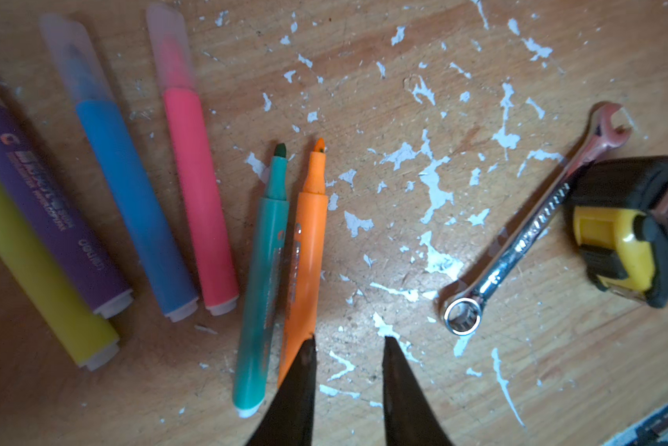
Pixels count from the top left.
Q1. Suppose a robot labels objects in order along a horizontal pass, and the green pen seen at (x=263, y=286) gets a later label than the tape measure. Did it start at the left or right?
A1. right

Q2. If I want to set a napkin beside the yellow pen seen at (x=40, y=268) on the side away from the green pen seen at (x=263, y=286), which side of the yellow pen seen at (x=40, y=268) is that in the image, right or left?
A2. left

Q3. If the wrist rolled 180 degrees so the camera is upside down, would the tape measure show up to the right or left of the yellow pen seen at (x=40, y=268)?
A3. left

